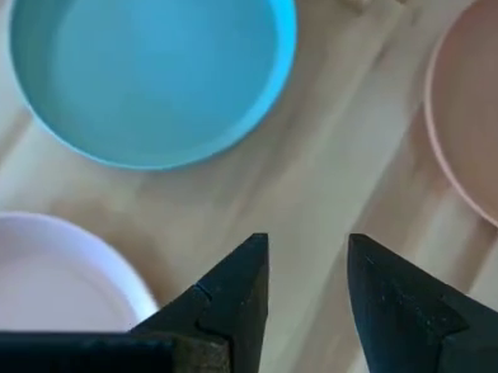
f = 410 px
The pale blue plate at (153, 29), as compared with the pink plate at (9, 272), is found further to the right in the image.
For the pink plate at (9, 272) versus the pale blue plate at (153, 29) in the camera frame, the vertical direction is down.
